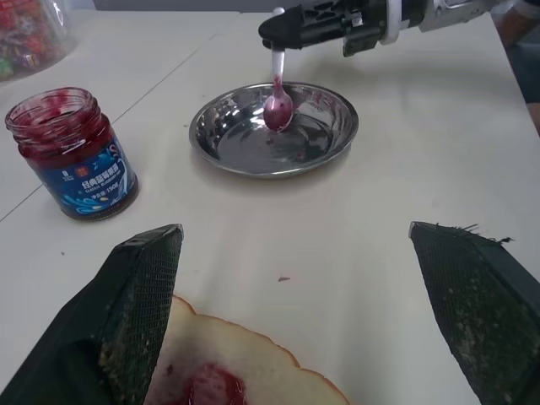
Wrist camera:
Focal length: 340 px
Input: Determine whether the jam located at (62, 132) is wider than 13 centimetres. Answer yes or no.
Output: No
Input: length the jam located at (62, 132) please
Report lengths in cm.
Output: Looks like 9.0 centimetres.
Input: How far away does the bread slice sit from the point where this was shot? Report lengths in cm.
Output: 15.4 centimetres, roughly.
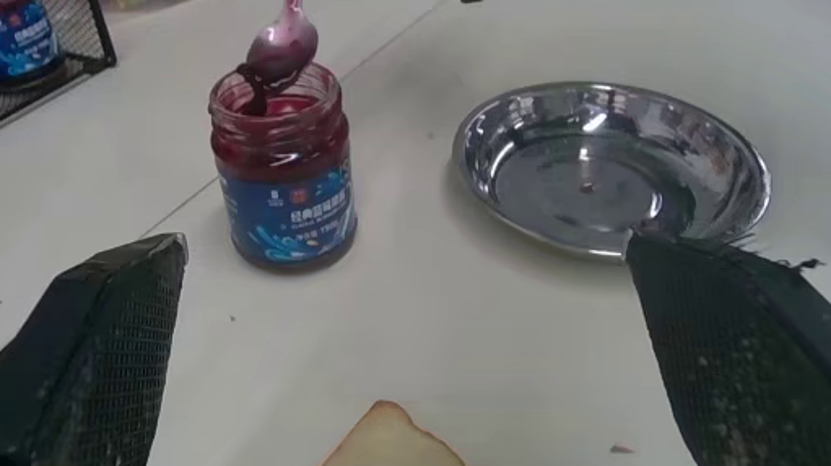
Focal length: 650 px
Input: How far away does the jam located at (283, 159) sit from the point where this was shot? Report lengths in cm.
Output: 24.5 centimetres, roughly.
